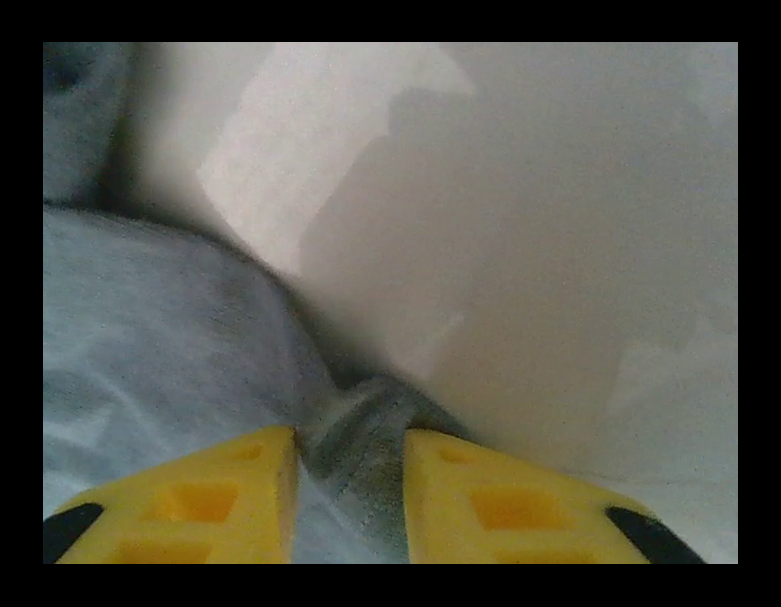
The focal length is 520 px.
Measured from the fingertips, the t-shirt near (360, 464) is 0.4 inches away.
